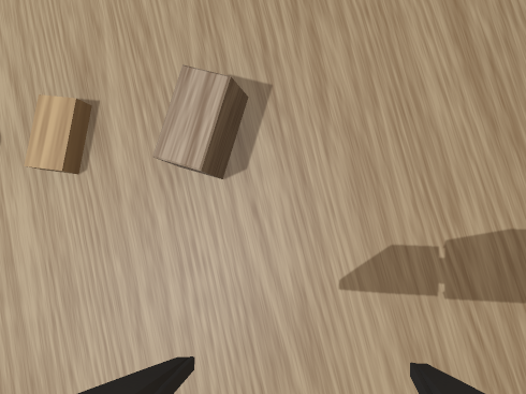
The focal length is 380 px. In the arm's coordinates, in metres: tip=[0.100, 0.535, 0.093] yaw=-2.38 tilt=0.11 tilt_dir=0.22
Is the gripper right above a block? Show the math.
Block: pixel (202, 121)
Where the gripper would land: (328, 312)
Gap right in the image ≈ -0.075 m
Gap up in the image ≈ 0.118 m
Image right, in the arm's axes = (cos(yaw), sin(yaw)) = (cos(-2.38), sin(-2.38)) = (-0.724, -0.690)
Image up, in the arm's axes = (-sin(yaw), cos(yaw)) = (0.690, -0.724)
Move = gap right × image right + gap up × image up = -0.075 × (-0.724, -0.690) + 0.118 × (0.690, -0.724) = (0.136, -0.034) m
Goal = tip + move = (0.100, 0.535) + (0.136, -0.034) = (0.236, 0.501) m
Distance to move = √(0.136² + (-0.034)²) = 0.140 m
Lined up (within 0.02 m)? 0.140 ≥ 0.02, so no
